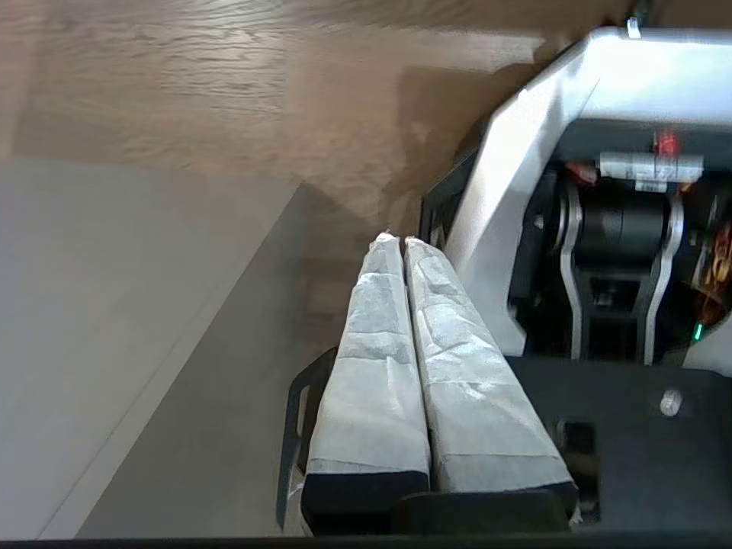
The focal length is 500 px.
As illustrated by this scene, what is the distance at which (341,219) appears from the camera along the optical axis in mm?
966

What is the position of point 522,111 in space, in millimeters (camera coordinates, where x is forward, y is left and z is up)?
(636, -200, 208)

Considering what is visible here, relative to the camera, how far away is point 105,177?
0.884 metres

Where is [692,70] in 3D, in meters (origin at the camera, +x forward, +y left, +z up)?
(0.593, -0.390, 0.244)

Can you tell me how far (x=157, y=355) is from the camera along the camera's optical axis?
0.429 metres

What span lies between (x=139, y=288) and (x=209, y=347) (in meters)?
0.124

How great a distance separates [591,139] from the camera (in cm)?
63.6

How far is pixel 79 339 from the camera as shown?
440 millimetres

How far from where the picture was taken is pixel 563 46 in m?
0.813

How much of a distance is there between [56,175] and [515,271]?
32.31 inches

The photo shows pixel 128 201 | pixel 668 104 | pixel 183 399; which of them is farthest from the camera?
pixel 128 201

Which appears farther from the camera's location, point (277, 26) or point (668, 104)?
point (277, 26)

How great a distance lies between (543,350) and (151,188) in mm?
699

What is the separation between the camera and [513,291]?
74.8cm

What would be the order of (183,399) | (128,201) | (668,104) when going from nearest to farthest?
(183,399) < (668,104) < (128,201)

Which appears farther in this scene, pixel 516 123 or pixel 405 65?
pixel 405 65

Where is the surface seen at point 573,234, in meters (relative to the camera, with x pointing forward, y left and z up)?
(0.732, -0.306, 0.058)

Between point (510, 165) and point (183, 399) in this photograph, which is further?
point (510, 165)

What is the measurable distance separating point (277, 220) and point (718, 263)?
2.158 feet

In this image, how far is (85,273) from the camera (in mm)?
554

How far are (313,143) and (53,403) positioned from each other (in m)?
0.655

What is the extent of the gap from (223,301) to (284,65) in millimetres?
513

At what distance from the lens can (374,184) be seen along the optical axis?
934 millimetres
